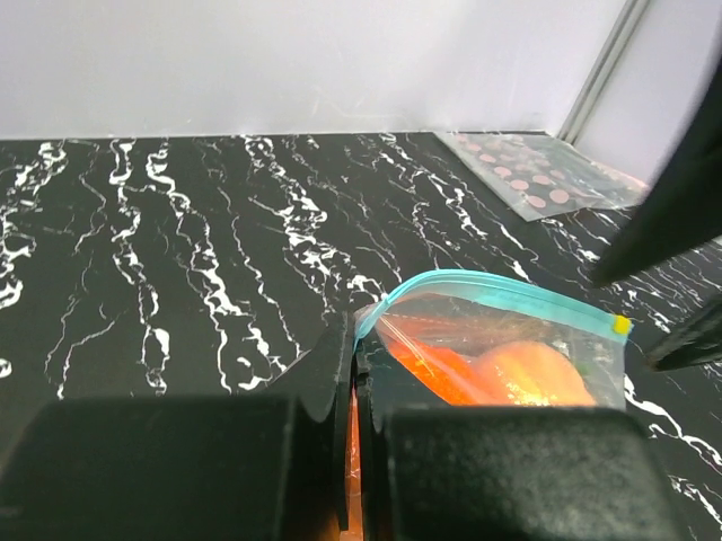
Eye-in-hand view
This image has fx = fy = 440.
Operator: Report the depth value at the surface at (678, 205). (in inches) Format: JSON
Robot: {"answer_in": 7.2}
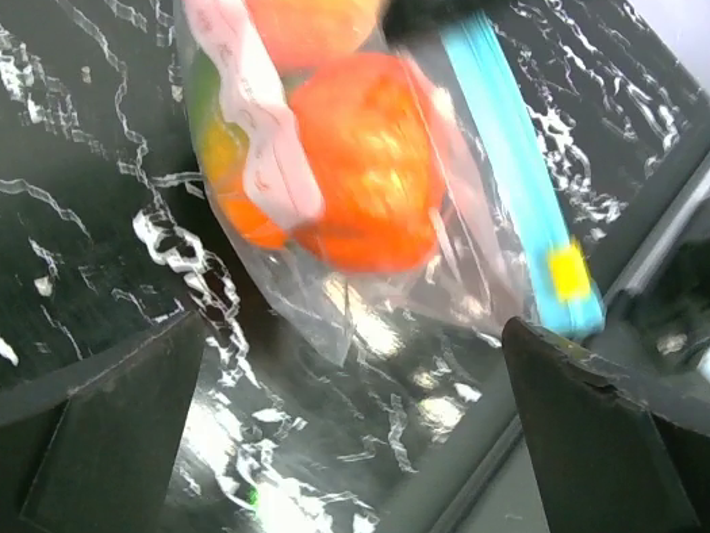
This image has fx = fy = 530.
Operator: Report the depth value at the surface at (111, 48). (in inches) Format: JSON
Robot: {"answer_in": 12.1}
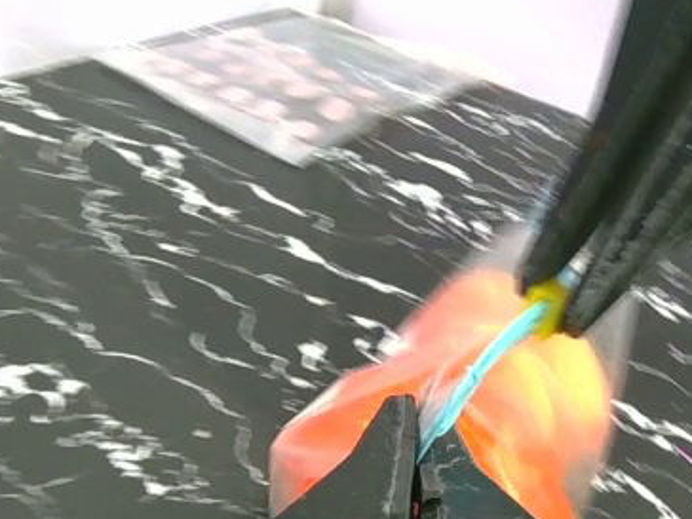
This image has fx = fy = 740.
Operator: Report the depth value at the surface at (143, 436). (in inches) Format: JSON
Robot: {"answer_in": 14.1}
